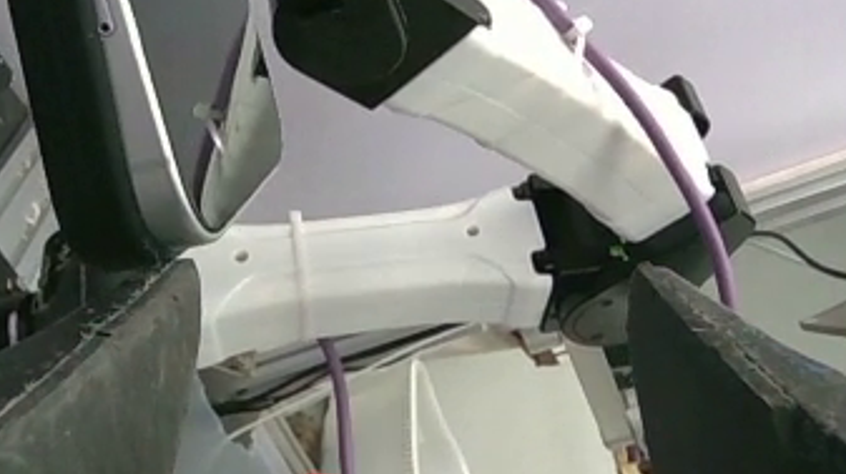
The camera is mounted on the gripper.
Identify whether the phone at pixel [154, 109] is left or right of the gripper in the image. I'm going with left.
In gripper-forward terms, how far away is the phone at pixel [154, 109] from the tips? About 11 mm, forward only.
